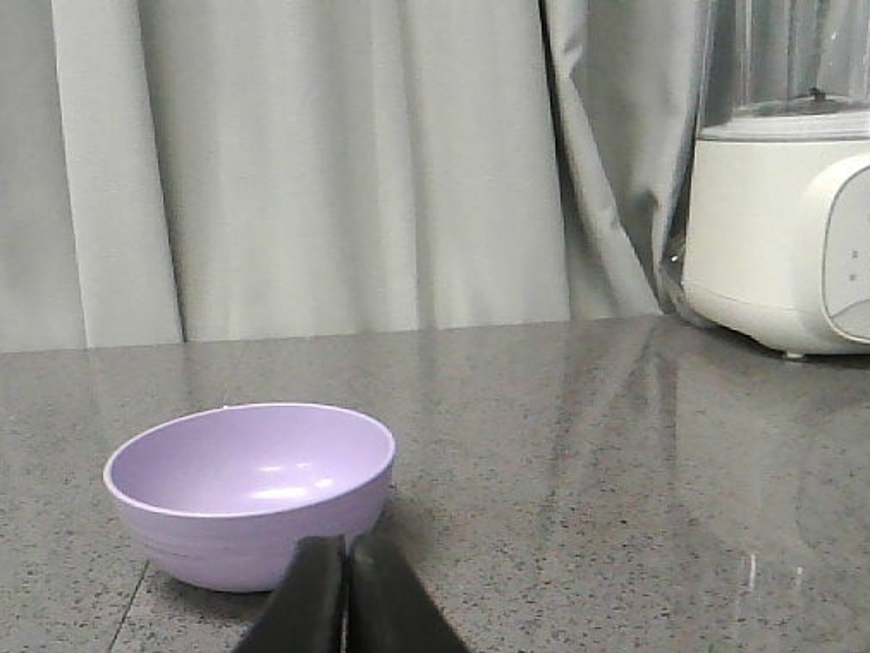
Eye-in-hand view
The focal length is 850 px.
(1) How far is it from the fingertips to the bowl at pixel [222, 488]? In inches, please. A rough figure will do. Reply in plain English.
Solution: Roughly 13 in.
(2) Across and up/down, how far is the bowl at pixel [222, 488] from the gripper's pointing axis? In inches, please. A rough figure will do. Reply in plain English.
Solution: Go 2 in left and 5 in down.
